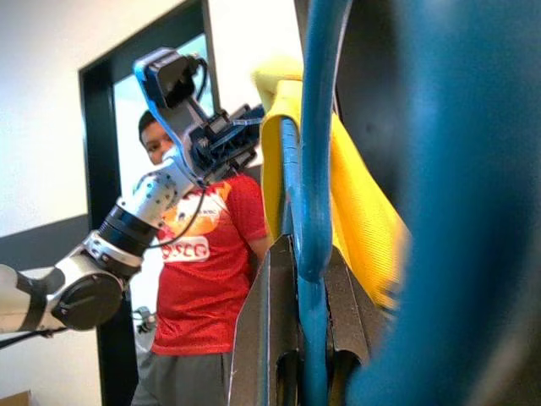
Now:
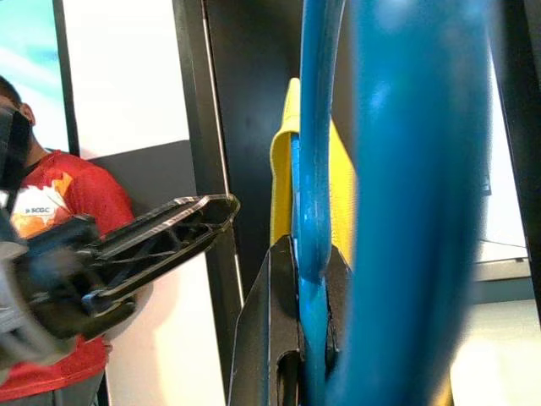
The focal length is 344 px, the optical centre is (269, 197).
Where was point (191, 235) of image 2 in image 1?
moved
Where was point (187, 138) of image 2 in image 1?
hidden
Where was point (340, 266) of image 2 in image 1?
on the gripper
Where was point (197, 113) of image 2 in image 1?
hidden
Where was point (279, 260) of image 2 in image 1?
on the gripper
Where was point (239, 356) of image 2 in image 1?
on the gripper
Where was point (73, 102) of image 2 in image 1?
hidden
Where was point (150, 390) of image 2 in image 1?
hidden
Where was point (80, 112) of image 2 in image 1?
hidden
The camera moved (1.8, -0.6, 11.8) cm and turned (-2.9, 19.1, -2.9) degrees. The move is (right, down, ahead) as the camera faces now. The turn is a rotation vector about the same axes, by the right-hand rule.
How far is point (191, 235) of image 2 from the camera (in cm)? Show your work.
In image 1: it moved, so can't triangulate
Estimated depth ≈ 16.4 cm
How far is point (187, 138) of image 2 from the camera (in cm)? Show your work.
In image 1: hidden, so can't triangulate
Estimated depth ≈ 87.4 cm
